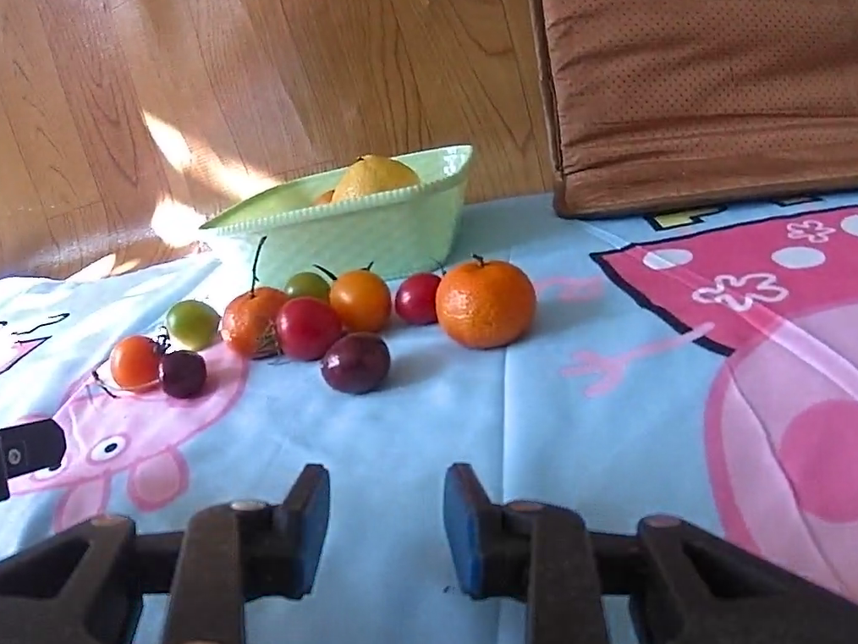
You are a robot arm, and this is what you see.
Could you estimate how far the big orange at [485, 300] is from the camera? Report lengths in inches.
10 inches
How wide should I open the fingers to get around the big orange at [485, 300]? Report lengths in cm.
4 centimetres
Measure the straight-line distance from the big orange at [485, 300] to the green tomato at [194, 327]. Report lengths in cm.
17 centimetres
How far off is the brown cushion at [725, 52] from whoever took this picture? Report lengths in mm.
433 millimetres
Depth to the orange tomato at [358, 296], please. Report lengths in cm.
30 centimetres
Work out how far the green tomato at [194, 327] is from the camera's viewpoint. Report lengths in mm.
341 millimetres
